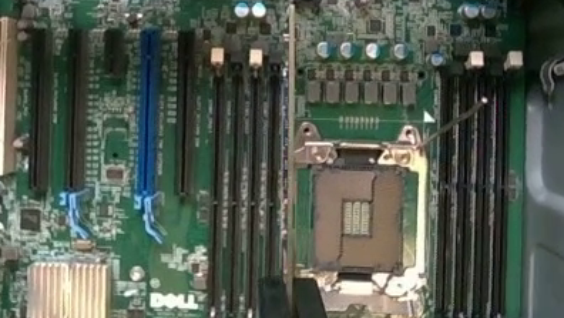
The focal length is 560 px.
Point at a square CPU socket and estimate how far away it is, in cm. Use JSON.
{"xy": [356, 203], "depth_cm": 30.9}
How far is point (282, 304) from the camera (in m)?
0.121
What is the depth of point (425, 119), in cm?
31.0
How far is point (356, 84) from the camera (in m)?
0.306
